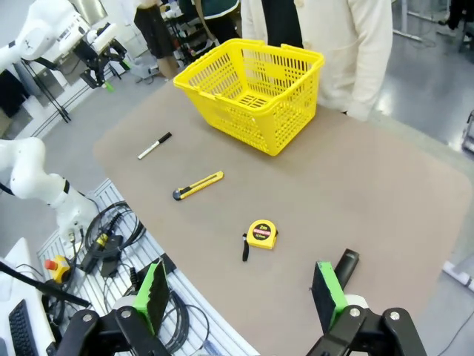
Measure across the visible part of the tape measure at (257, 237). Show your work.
True size: about 7.4 cm
Opposite edges: (244, 244), (275, 229)
Size in the image = sqrt((275 - 244)^2 + (244 - 229)^2) = 34 px
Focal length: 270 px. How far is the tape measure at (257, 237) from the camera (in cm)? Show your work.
Depth = focal length * true size / size in the image = 270 * 7.4 / 34 = 58.8 cm
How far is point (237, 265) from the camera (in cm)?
54.2
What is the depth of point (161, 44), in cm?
231.1
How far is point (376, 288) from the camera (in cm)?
43.0
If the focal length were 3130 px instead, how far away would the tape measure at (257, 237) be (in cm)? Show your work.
Depth = focal length * true size / size in the image = 3130 * 7.4 / 34 = 681.2 cm
